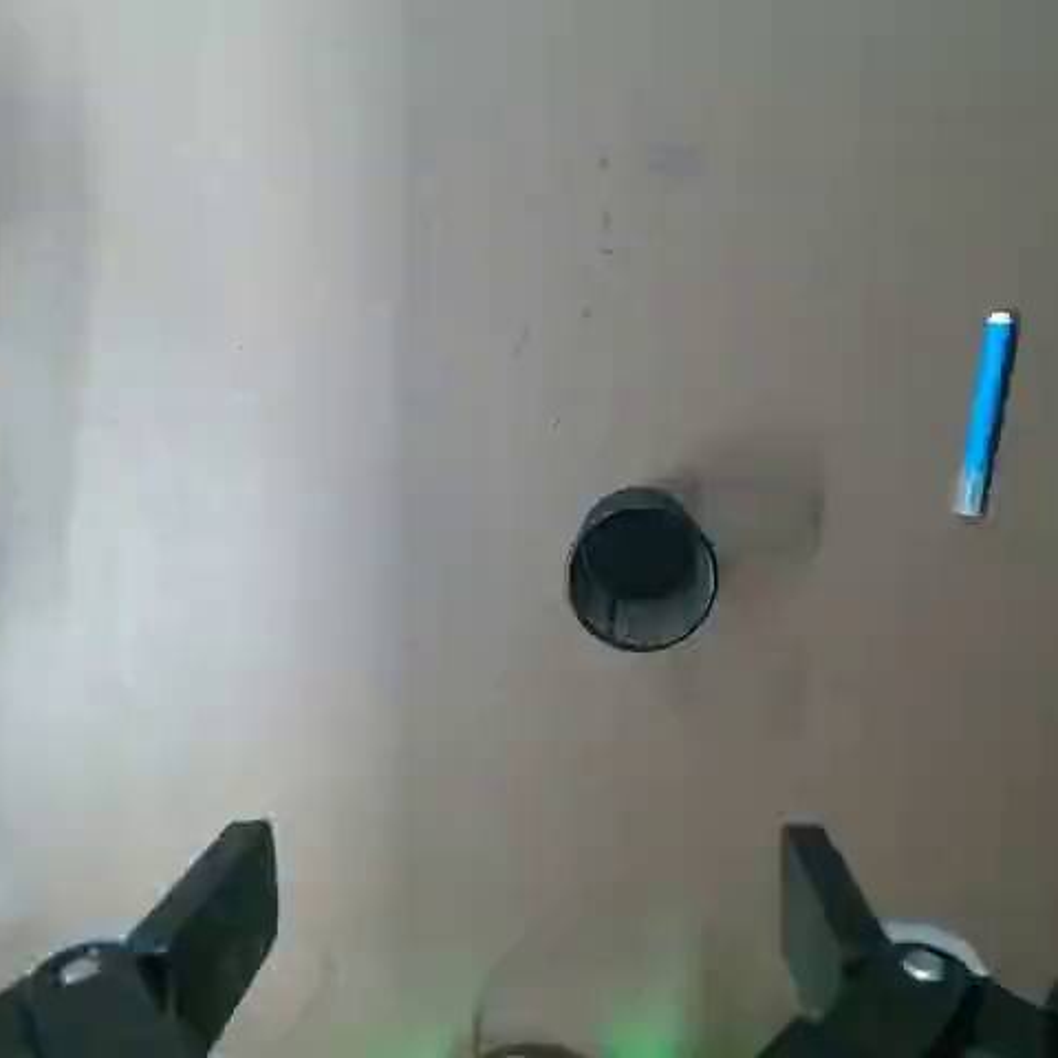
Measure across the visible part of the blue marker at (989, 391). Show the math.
Actual size ≈ 13.8 cm
Opposite edges: (967, 517), (1004, 310)
Size in pixels = √((1004 − 967)² + (517 − 310)²) = 210 px
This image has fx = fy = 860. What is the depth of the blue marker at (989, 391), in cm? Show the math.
Distance from the camera = focal length × actual size ÷ size in pixels = 860 × 13.8 ÷ 210 = 56.5 cm
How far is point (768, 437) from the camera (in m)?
0.579
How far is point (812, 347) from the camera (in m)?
0.567
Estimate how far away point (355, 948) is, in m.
0.669
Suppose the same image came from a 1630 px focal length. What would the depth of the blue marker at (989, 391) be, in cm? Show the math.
Distance from the camera = focal length × actual size ÷ size in pixels = 1630 × 13.8 ÷ 210 = 107.1 cm
